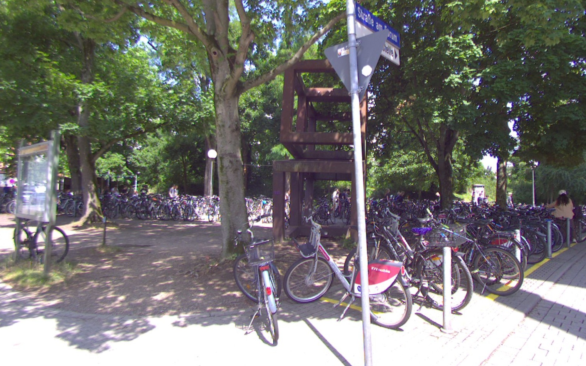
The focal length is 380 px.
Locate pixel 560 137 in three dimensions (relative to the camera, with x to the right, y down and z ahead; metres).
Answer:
(6.96, -1.14, 9.59)

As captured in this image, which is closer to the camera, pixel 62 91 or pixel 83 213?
pixel 62 91

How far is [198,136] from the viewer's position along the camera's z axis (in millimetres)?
34836

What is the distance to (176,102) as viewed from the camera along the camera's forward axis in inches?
511

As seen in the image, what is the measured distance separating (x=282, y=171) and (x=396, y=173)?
926 inches

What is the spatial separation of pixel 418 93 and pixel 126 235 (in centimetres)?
960

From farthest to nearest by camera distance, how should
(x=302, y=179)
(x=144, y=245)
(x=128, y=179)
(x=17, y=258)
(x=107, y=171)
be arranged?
1. (x=128, y=179)
2. (x=107, y=171)
3. (x=302, y=179)
4. (x=144, y=245)
5. (x=17, y=258)

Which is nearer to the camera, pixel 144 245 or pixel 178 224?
pixel 144 245

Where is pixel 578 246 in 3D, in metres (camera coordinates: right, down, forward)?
(8.09, 1.73, 10.45)

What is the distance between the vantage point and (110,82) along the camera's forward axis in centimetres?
1090

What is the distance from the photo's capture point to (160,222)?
17.3 m

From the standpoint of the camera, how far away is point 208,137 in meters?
30.2

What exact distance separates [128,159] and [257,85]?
39.4 m

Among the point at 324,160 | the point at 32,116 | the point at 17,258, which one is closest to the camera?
the point at 17,258

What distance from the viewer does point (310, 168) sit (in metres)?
9.25

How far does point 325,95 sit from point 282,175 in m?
3.75

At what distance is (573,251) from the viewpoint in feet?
29.9

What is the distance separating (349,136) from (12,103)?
1084cm

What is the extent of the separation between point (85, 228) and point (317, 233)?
26.9 feet

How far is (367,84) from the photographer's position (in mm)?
2945

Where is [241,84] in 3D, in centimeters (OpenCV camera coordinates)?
(-84, -155, 629)

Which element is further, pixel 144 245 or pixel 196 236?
pixel 196 236

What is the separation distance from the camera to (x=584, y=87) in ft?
29.6
